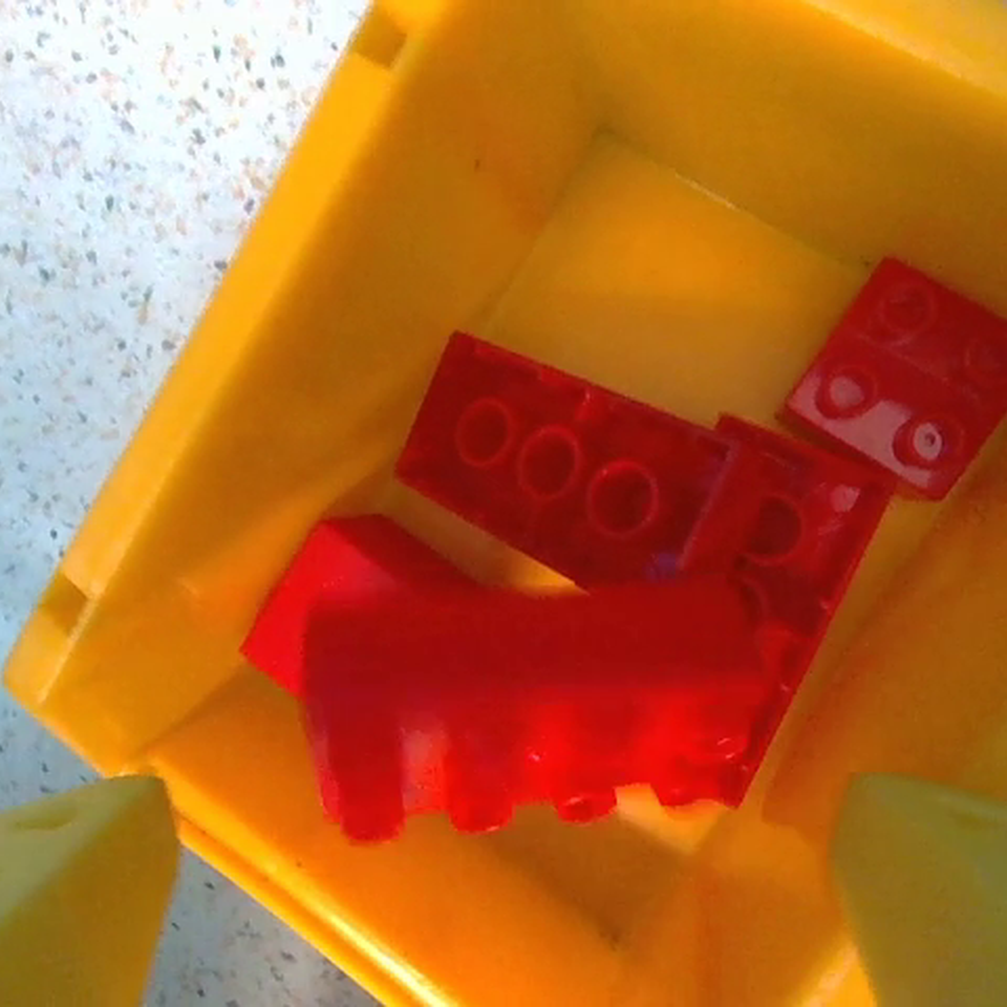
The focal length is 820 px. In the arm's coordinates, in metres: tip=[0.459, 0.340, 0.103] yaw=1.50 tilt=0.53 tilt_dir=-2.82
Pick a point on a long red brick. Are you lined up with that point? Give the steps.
Long red brick: pixel (533, 703)
Spot straight below the gripper: (538, 765)
Offset right in the picture ≈ 0.000 m
Offset up in the picture ≈ 0.009 m
Picture right, in the arm's axes = (cos(yaw), sin(yaw)) = (cos(1.50), sin(1.50)) = (0.071, 0.997)
Picture up, in the arm's axes = (-sin(yaw), cos(yaw)) = (-0.997, 0.071)
Move = offset right × picture right + offset up × picture up = 0.000 × (0.071, 0.997) + 0.009 × (-0.997, 0.071) = (-0.009, 0.001) m
Goal = tip + move = (0.459, 0.340) + (-0.009, 0.001) = (0.450, 0.341) m
Length of the move = √((-0.009)² + 0.001²) = 0.009 m
Lined up (within 0.02 m)? 0.009 < 0.02, so yes
